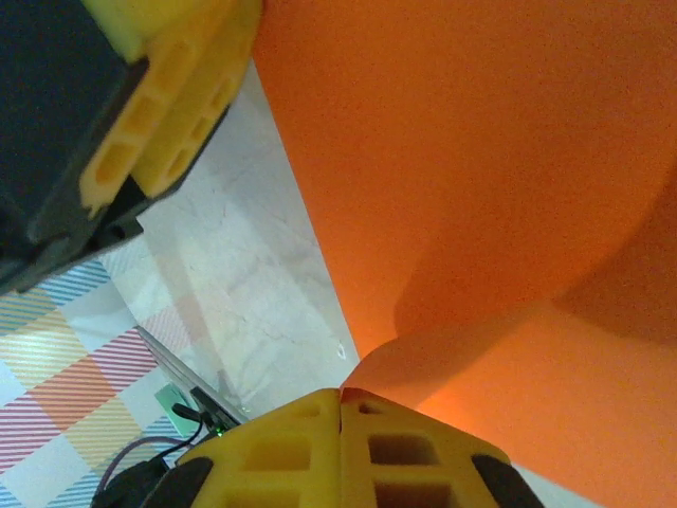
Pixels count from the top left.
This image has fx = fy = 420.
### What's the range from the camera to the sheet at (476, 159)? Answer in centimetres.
8.3

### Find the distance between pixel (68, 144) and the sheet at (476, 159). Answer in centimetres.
7.4

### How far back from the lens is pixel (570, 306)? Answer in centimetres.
8.4

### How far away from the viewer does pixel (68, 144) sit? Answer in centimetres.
6.9

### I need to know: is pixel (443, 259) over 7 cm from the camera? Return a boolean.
True

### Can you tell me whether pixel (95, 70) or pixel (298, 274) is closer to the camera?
pixel (95, 70)

